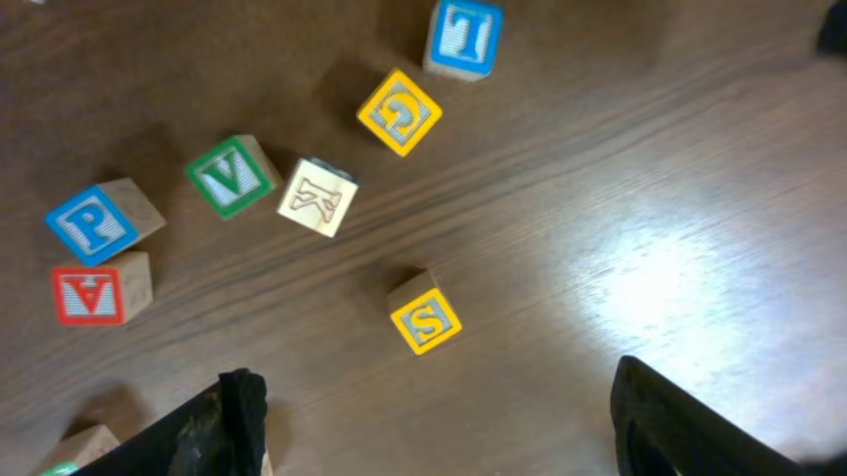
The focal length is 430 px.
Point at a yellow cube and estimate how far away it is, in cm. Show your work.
Pixel: (399, 113)
Endpoints: (375, 91), (424, 134)
Apparent span = √((424 − 375)² + (134 − 91)²) = 65 px
True span ≈ 3.0 cm
Distance from the camera = focal length × true span / apparent span = 430 × 3.0 / 65 = 19.8 cm
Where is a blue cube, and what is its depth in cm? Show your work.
Pixel: (466, 20)
Endpoints: (430, 33), (497, 45)
Apparent span = √((497 − 430)² + (45 − 33)²) = 68 px
True span ≈ 3.2 cm
Distance from the camera = focal length × true span / apparent span = 430 × 3.2 / 68 = 20.2 cm
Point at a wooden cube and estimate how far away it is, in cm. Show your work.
Pixel: (107, 218)
Endpoints: (85, 191), (123, 249)
Apparent span = √((123 − 85)² + (249 − 191)²) = 69 px
True span ≈ 3.0 cm
Distance from the camera = focal length × true span / apparent span = 430 × 3.0 / 69 = 18.7 cm
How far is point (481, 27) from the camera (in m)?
0.20
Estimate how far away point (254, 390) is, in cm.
9.0
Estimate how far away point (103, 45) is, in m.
0.21
